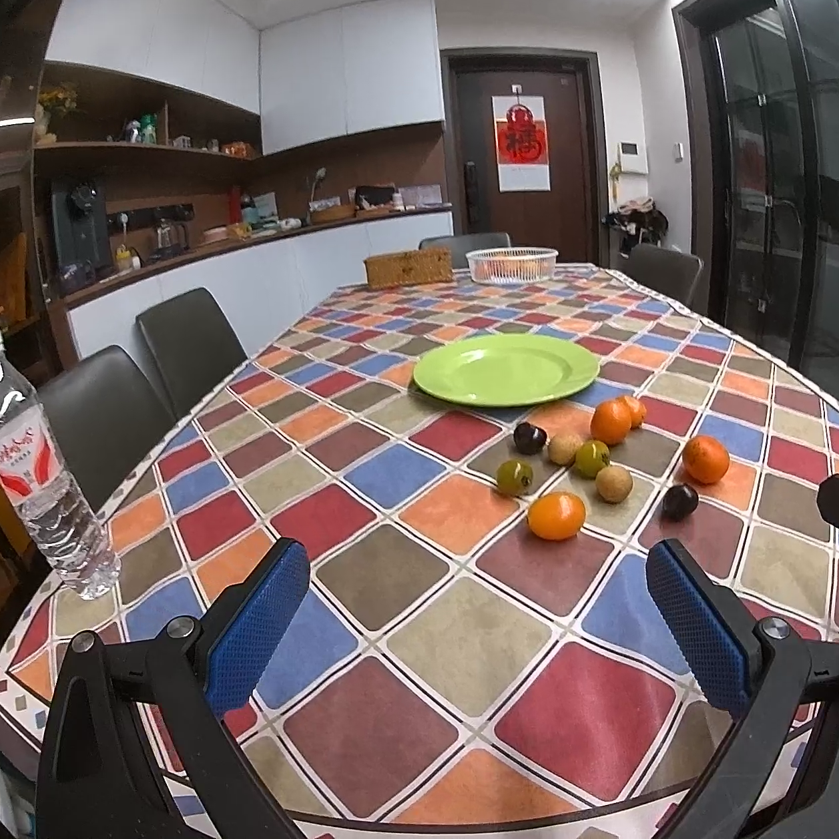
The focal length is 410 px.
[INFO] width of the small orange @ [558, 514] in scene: 3.7 centimetres
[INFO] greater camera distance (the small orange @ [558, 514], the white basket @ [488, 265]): the white basket
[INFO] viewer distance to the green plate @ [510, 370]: 50.0 centimetres
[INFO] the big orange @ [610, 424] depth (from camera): 33.1 centimetres
